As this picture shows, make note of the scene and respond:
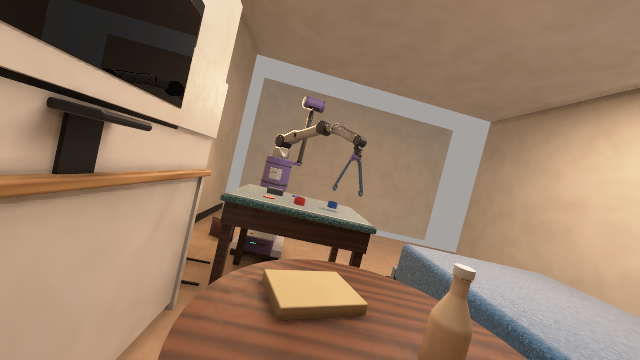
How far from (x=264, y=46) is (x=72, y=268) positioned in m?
3.75

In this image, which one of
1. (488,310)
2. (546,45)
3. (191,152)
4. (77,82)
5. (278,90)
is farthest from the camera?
(278,90)

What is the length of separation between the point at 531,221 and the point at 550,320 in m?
2.58

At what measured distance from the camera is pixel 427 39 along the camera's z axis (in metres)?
2.54

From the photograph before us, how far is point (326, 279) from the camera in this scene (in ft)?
2.06

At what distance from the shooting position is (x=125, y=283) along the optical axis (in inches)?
35.88

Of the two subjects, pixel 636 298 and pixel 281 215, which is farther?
pixel 636 298

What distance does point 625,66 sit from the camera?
2232mm

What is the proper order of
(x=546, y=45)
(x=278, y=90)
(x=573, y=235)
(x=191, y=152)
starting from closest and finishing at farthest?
1. (x=191, y=152)
2. (x=546, y=45)
3. (x=573, y=235)
4. (x=278, y=90)

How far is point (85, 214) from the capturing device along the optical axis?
0.66m

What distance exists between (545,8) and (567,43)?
1.860ft

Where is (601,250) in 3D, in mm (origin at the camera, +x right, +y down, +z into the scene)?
(2960, 741, 2467)

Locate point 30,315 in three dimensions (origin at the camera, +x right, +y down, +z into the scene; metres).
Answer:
(-0.702, 0.328, 0.569)

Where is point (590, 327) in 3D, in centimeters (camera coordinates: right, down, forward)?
(151.6, 82.7, 131.5)

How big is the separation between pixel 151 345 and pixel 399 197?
202.98 inches

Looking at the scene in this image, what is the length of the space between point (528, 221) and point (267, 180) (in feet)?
11.83

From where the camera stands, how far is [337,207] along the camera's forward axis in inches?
80.30

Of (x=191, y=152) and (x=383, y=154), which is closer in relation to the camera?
(x=191, y=152)

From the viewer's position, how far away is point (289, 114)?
5.18 meters

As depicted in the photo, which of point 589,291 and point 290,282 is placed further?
point 589,291

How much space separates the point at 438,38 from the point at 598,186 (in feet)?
7.98

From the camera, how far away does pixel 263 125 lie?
5.14 metres

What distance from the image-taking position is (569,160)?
2.96 metres
